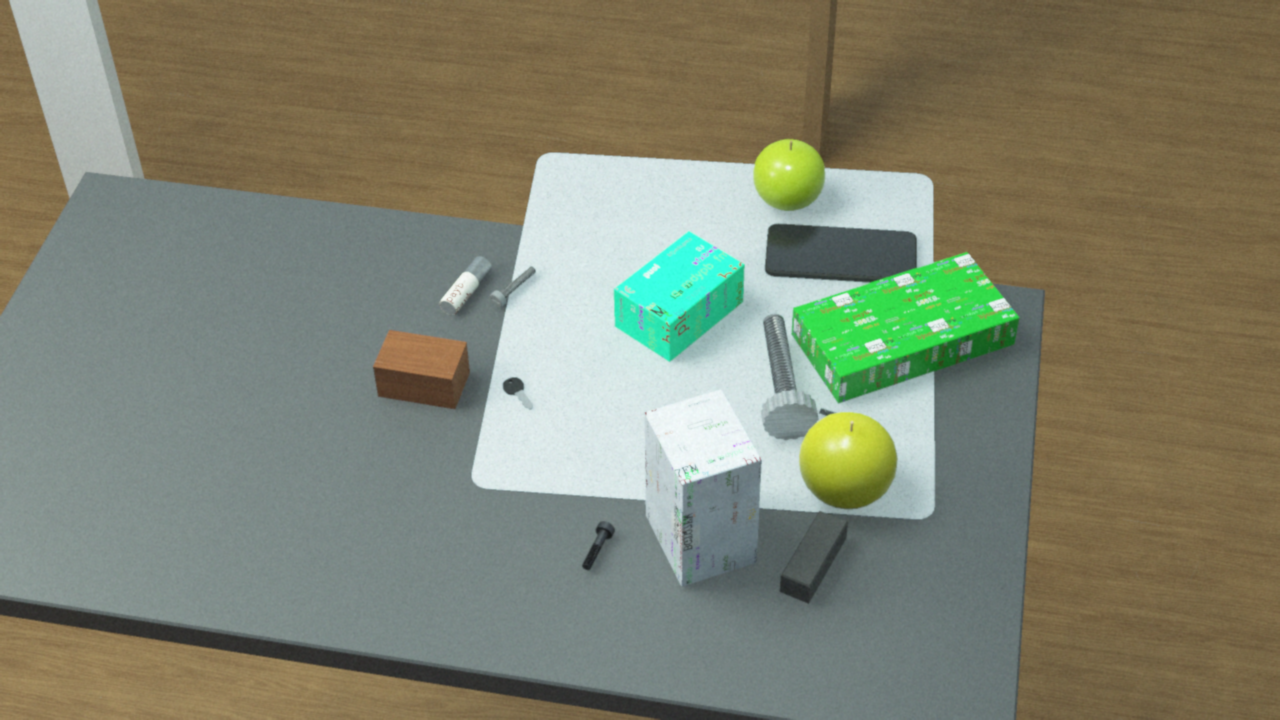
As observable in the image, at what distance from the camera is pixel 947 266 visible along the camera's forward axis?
1.74m

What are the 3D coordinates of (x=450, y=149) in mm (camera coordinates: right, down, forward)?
(-333, -370, 3363)

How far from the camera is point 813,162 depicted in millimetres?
1812

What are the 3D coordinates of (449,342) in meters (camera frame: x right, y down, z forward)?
(-0.167, -0.015, 1.682)

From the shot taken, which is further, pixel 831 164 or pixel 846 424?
pixel 831 164

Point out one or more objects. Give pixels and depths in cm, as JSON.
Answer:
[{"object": "box", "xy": [702, 486], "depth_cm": 146.0}]

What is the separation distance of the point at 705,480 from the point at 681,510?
35 mm

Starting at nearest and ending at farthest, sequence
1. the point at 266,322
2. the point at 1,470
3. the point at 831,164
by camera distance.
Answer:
the point at 1,470, the point at 266,322, the point at 831,164

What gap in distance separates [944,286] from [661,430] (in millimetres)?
372

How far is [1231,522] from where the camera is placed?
2774 millimetres

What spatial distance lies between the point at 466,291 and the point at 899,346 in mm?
399

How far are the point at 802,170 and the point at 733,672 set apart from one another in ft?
1.75

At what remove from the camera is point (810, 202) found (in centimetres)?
182.7

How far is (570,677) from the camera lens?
148.7 centimetres

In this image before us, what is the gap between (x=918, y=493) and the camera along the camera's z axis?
5.273 feet

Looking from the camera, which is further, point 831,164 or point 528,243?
point 831,164

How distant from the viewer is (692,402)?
150.5cm

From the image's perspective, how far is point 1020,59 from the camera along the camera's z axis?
351.9 centimetres
